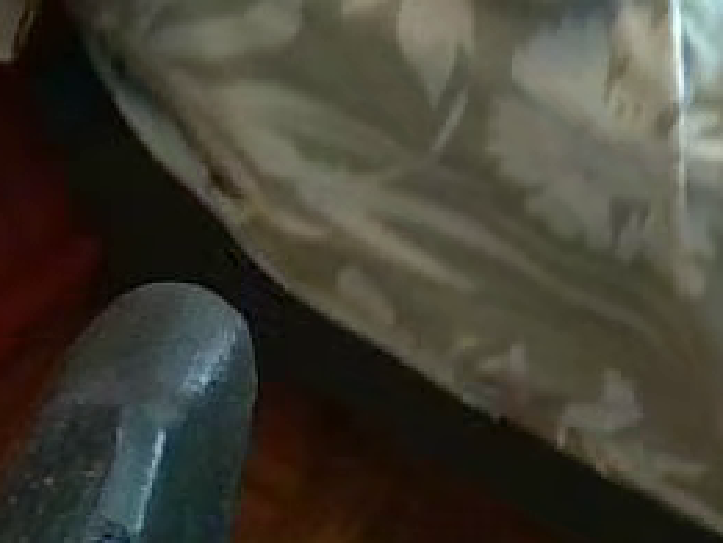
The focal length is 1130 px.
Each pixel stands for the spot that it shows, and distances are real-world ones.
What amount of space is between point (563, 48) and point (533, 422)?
0.221 meters

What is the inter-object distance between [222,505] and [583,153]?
0.330 m

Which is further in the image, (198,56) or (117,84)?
(117,84)

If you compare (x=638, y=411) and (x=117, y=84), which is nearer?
(x=638, y=411)

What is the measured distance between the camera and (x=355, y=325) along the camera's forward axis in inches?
22.90

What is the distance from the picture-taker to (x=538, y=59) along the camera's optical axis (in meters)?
0.396

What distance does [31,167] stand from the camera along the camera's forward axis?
0.758 m

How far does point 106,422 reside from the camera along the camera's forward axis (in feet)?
0.242

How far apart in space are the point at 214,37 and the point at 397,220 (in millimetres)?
109

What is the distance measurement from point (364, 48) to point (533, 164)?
79 millimetres

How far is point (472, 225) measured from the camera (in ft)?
1.525

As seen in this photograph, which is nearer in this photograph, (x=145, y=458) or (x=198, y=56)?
(x=145, y=458)

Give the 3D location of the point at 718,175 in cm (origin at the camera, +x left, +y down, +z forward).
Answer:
(-12.1, -3.2, 37.5)

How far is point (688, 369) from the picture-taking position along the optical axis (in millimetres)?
442

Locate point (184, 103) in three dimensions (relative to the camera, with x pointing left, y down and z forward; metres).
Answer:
(0.081, -0.076, 0.523)

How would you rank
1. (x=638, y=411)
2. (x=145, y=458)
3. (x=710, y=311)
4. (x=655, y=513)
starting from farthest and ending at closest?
(x=655, y=513), (x=638, y=411), (x=710, y=311), (x=145, y=458)

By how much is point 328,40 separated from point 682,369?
19.2 cm

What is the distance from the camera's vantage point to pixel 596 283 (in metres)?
0.442

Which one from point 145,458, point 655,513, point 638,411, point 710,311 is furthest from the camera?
point 655,513

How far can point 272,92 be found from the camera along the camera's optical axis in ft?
1.580

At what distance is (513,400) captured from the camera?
544 mm

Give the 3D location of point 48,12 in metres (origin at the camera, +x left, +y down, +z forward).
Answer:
(0.150, -0.124, 0.554)
